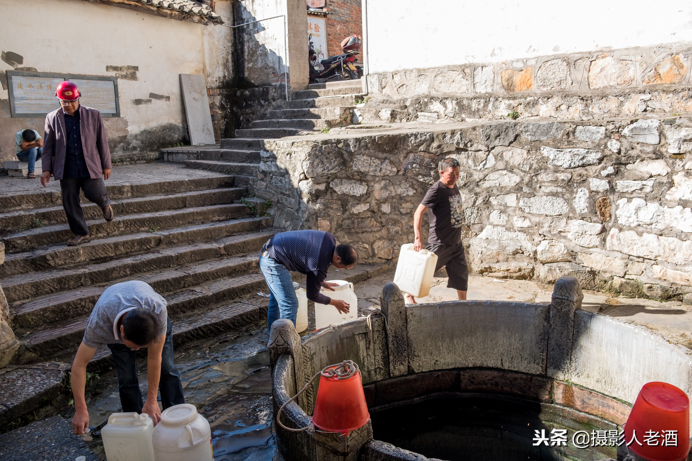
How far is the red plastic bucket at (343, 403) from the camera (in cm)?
239.5
